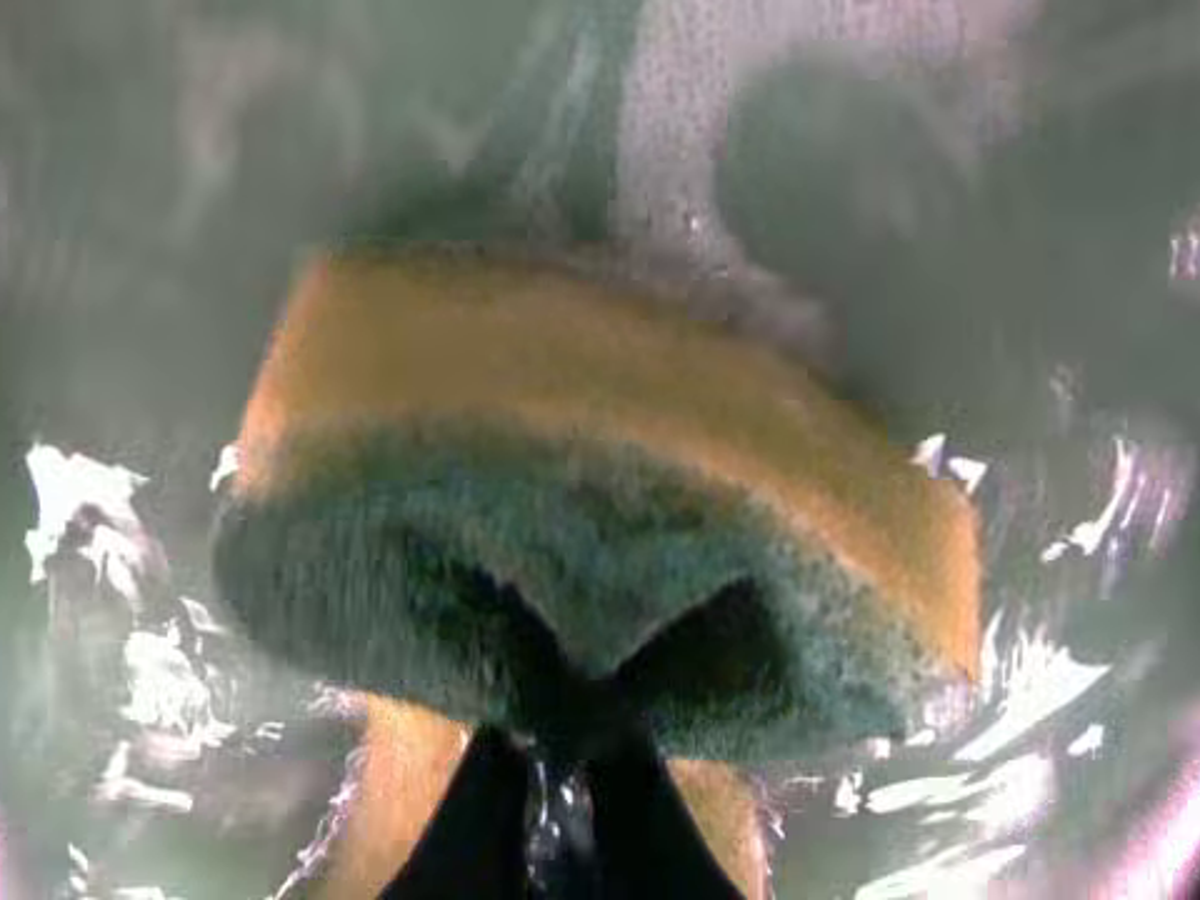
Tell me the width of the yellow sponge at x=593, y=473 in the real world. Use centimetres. 4 centimetres
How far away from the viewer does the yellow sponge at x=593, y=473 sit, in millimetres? 71 millimetres
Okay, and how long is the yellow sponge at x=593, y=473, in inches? 3 inches
